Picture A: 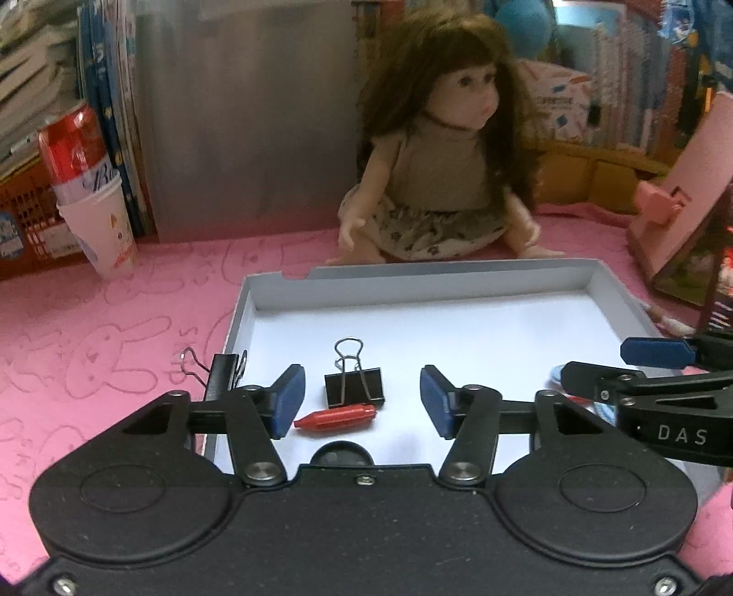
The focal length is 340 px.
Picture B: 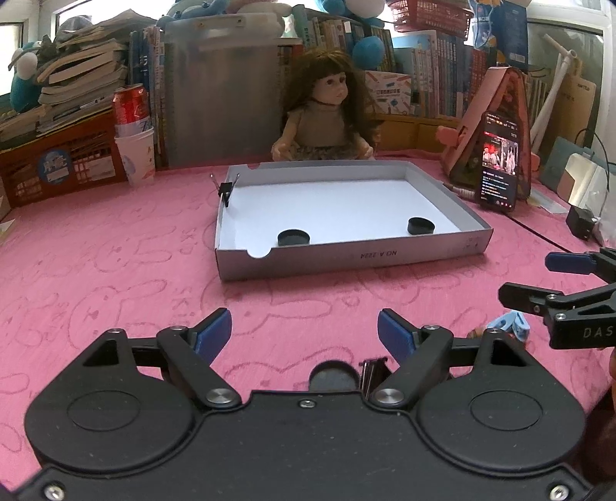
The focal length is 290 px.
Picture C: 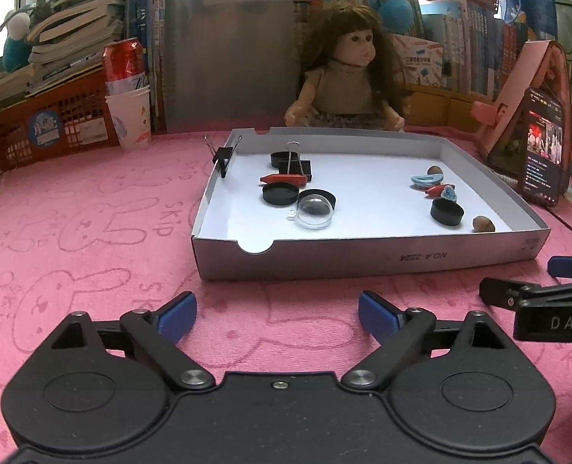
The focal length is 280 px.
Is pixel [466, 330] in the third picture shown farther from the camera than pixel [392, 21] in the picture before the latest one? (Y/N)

N

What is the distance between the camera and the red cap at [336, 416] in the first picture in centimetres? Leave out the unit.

17.7

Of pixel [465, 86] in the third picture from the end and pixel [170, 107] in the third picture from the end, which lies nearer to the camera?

pixel [465, 86] in the third picture from the end

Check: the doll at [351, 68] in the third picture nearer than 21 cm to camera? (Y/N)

N

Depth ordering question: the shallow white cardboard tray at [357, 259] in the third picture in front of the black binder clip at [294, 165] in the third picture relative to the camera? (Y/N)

Y

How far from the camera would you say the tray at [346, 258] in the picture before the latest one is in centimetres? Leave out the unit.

26.2

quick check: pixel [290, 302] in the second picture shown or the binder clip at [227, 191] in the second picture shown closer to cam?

pixel [290, 302] in the second picture shown

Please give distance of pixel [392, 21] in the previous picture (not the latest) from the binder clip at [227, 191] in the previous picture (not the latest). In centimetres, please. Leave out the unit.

65.7

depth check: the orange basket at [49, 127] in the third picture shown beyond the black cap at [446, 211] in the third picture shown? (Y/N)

Y

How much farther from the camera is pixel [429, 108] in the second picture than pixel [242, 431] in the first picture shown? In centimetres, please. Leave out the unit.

52.0

